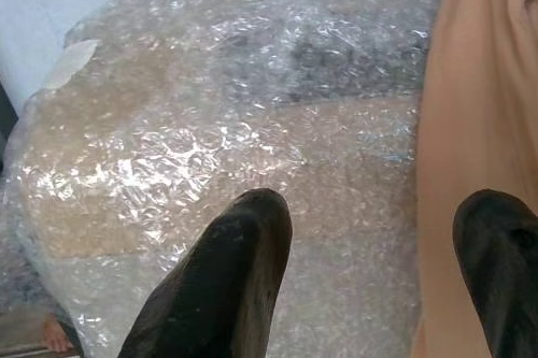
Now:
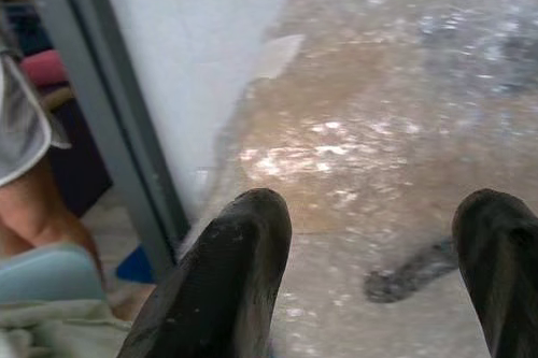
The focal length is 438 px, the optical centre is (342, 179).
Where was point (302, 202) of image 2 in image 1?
[92, 222]
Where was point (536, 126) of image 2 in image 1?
[317, 137]
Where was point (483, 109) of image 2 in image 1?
[264, 119]
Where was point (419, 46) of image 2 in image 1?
[209, 54]
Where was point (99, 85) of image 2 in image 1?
out of view
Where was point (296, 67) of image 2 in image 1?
[83, 75]
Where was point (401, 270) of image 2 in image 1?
hidden
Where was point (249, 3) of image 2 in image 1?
out of view
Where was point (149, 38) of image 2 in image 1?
[8, 32]
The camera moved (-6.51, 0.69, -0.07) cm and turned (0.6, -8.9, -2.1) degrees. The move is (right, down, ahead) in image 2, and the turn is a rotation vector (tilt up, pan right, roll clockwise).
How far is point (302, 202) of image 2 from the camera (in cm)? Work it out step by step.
Same point in image 1: (92, 222)
Lens distortion: small
Corrected for the turn = (92, 222) rotated by (-0.6, 8.9, 2.1) degrees = (174, 216)
Disparity in x = 174 − 302 = -128 px
Pixels from centre = 174 − 342 = -168 px
Depth = (focal length × move right − pixels from centre × move ahead) ÷ disparity = (438 × (-6.51) − (-168) × (-0.07)) ÷ (-128) = (-2851.38 − 11.76) ÷ (-128) = -2863.14 ÷ (-128) = 22.4 cm
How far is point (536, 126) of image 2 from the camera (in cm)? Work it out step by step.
Same point in image 1: (317, 137)
Lens distortion: small
Corrected for the turn = (317, 137) rotated by (-0.6, 8.9, 2.1) degrees = (387, 142)
Disparity in x = 387 − 536 = -149 px
Pixels from centre = 387 − 342 = 45 px
Depth = (focal length × move right − pixels from centre × move ahead) ÷ disparity = (438 × (-6.51) − 45 × (-0.07)) ÷ (-149) = (-2851.38 − (-3.15)) ÷ (-149) = -2848.23 ÷ (-149) = 19.1 cm
